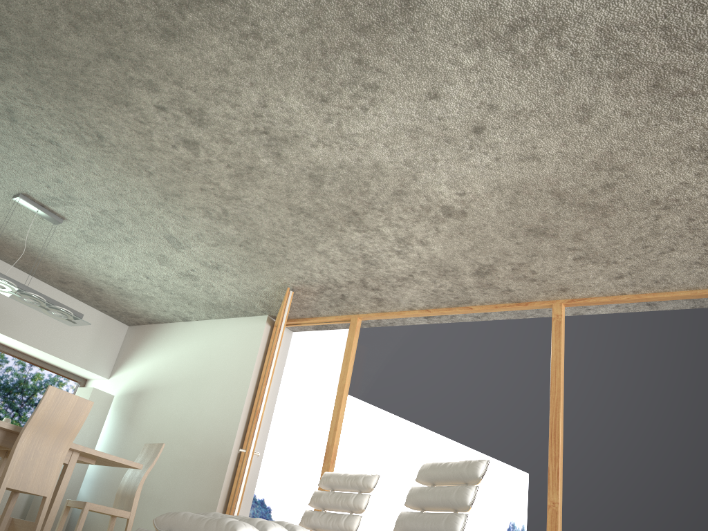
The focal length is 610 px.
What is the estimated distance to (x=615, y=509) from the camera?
3.90 m

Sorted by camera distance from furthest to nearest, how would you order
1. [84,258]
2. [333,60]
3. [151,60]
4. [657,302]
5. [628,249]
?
[84,258] > [657,302] > [628,249] > [151,60] > [333,60]

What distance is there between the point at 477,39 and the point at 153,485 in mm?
5115

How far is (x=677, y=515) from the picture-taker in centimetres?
371

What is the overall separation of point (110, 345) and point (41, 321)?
89 cm

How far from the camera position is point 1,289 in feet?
15.5

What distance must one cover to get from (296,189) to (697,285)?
2830 millimetres

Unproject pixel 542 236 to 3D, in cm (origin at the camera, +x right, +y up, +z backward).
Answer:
(124, 7, -404)

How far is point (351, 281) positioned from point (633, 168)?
8.27ft

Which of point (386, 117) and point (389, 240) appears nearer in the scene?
point (386, 117)

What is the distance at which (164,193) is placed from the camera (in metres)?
4.43

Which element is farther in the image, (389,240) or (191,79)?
(389,240)

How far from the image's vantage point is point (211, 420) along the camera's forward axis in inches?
232

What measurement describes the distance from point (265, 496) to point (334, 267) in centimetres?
1711

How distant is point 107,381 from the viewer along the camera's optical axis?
7050mm

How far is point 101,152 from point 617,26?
10.5 ft

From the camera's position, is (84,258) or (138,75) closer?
(138,75)

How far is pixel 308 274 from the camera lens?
5191 millimetres

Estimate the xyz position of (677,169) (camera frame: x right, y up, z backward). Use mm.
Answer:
(1715, 410, -3245)

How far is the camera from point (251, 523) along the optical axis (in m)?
2.53

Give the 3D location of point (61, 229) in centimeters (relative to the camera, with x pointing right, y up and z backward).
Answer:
(-253, 15, -530)

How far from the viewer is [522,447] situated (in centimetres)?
439

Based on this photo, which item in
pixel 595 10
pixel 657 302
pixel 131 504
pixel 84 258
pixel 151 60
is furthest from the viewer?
pixel 84 258
